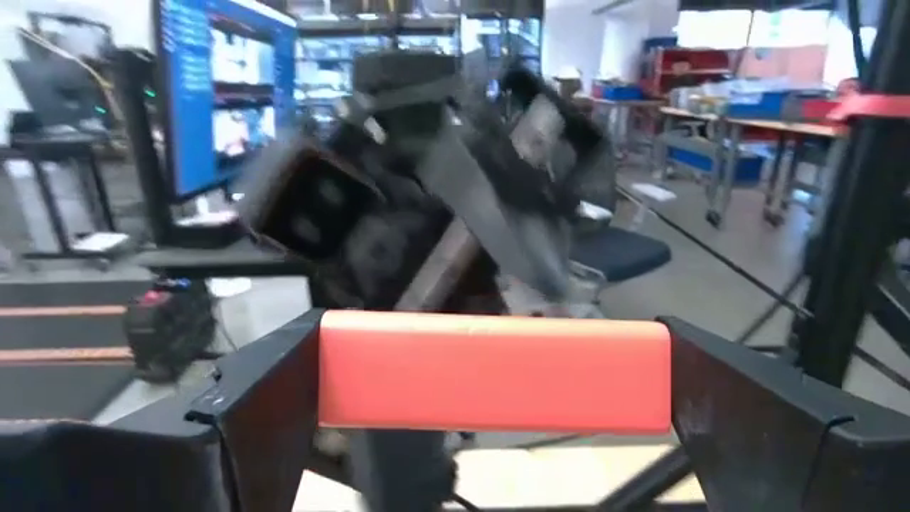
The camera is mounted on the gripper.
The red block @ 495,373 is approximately 23 mm in width.
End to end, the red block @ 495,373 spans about 73 mm.
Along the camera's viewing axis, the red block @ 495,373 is 93 mm out.
